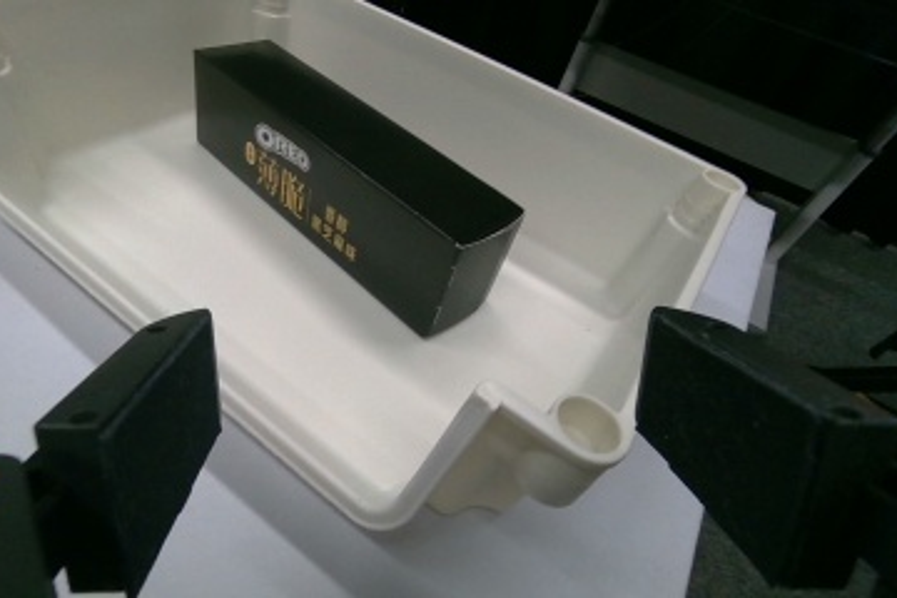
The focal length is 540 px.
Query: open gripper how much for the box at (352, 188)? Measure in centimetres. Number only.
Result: 6.9
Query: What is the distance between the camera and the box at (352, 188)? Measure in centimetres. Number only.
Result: 23.5
